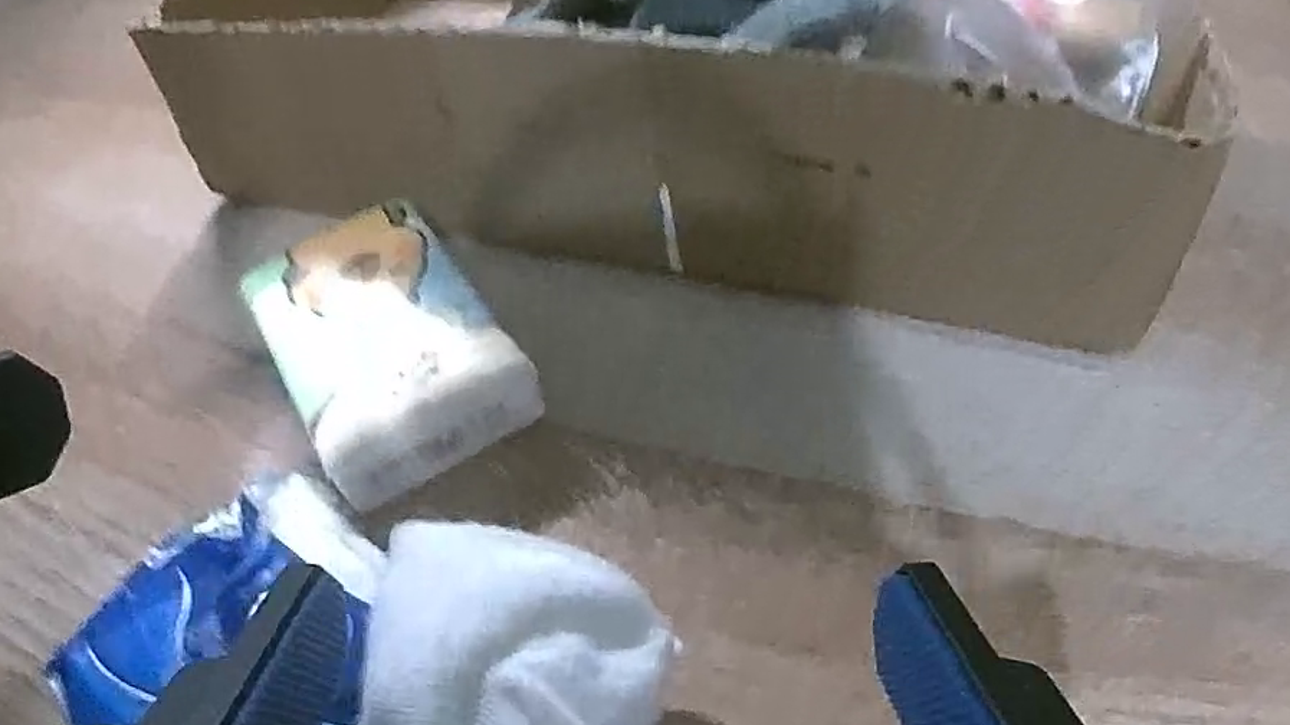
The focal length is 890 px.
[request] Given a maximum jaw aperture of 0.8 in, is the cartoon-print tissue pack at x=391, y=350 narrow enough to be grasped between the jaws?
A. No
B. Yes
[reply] A
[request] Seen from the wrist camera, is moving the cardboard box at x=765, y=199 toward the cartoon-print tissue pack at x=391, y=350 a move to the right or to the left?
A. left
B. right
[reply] A
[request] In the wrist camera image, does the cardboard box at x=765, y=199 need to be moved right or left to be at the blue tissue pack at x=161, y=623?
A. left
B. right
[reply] A
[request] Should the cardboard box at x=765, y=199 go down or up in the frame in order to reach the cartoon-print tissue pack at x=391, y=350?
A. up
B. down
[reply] B
